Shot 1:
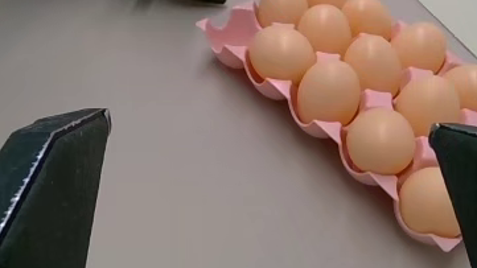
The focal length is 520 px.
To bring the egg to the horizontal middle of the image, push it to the left.
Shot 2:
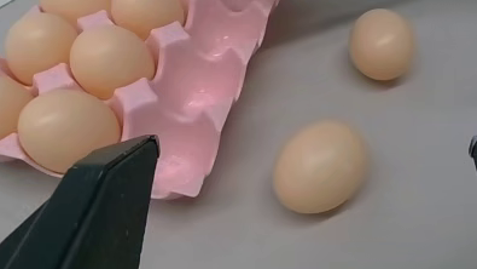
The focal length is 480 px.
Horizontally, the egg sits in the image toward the right.
